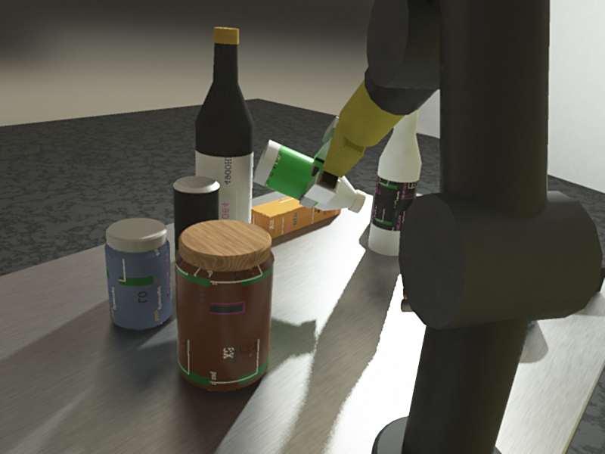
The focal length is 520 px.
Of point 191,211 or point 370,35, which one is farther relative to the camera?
point 191,211

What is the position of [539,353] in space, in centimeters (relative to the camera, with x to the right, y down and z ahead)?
(26.0, 13.9, 56.6)

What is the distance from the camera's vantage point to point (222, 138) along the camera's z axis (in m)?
0.641

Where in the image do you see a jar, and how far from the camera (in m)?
[224,303], 0.431 m

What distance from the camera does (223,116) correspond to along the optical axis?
2.086 feet

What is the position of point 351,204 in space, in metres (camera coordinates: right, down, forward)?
(0.065, -0.030, 0.682)

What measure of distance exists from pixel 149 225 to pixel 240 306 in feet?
0.544

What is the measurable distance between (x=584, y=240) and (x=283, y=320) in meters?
0.368

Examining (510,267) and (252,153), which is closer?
(510,267)

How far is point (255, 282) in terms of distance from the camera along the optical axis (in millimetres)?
436

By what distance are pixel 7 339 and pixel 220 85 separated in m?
0.368

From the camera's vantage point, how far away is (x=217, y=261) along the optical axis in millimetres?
419

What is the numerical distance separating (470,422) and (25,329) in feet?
1.478

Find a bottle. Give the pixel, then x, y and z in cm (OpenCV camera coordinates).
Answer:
[226,132], at (-9.4, -11.7, 63.8)

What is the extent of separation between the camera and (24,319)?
555 mm

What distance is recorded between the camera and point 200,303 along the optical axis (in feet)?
1.423

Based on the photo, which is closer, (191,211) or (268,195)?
(191,211)

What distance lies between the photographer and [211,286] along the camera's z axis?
1.392ft

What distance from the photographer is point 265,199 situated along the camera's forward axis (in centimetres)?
95.8
